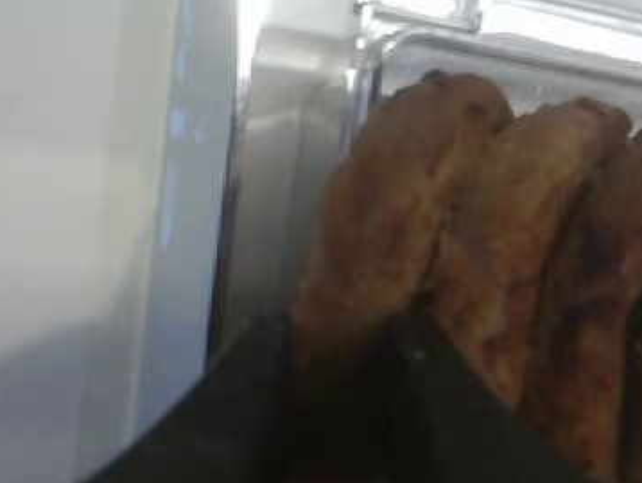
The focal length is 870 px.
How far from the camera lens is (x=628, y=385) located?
13.4 cm

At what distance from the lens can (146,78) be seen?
0.167 m

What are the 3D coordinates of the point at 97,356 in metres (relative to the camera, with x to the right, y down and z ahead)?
(-0.043, 0.022, 0.170)

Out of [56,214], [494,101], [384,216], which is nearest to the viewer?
[384,216]

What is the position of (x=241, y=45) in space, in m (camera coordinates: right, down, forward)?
(-0.016, -0.038, 0.170)

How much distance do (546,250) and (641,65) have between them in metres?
0.085

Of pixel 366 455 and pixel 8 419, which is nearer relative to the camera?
pixel 366 455

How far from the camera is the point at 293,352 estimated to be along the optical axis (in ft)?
0.379

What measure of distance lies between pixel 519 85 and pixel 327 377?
0.322 feet

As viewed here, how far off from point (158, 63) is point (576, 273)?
87mm

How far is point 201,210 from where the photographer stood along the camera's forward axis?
0.172 metres

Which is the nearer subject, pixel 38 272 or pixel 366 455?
pixel 366 455

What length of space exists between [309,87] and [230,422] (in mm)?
99

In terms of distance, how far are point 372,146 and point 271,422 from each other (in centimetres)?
4.4

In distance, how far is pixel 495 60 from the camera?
0.185 metres

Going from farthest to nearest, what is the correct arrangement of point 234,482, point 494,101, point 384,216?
point 494,101 > point 384,216 > point 234,482

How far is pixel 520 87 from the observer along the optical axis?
7.42 inches

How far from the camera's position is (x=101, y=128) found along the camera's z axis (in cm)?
16.5

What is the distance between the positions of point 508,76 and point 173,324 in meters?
0.088

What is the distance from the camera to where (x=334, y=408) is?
11.7 cm

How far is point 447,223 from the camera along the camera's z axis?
4.96 inches

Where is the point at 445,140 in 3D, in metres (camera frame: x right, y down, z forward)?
(0.018, -0.015, 0.126)

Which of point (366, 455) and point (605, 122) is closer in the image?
point (366, 455)
